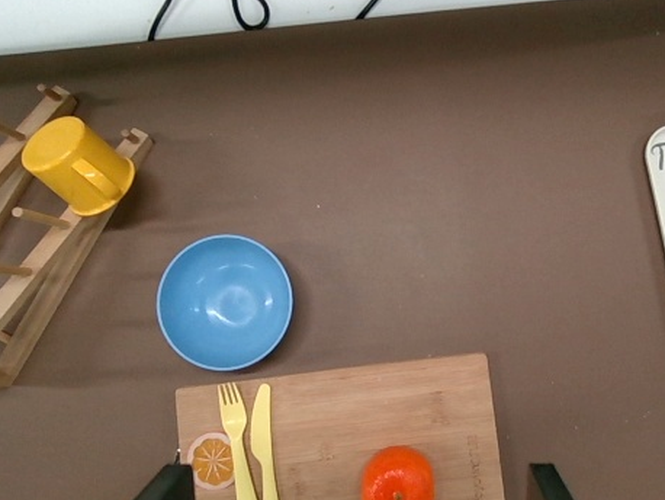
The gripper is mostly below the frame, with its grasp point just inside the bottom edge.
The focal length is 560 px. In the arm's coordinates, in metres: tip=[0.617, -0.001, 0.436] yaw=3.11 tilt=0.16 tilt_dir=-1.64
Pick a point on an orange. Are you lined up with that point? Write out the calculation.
Orange: pixel (398, 481)
Where the gripper would land: (388, 349)
Offset right in the image ≈ 0.009 m
Offset up in the image ≈ -0.118 m
Image right, in the arm's axes = (cos(yaw), sin(yaw)) = (cos(3.11), sin(3.11)) = (-1.000, 0.032)
Image up, in the arm's axes = (-sin(yaw), cos(yaw)) = (-0.032, -1.000)
Move = offset right * image right + offset up * image up = 0.009 * (-1.000, 0.032) + (-0.118) * (-0.032, -1.000) = (-0.005, 0.118) m
New position = tip + move = (0.617, -0.001) + (-0.005, 0.118) = (0.612, 0.117) m
Length of the move = sqrt((-0.005)^2 + 0.118^2) = 0.118 m
Lined up (within 0.02 m)? 0.118 >= 0.02, so no
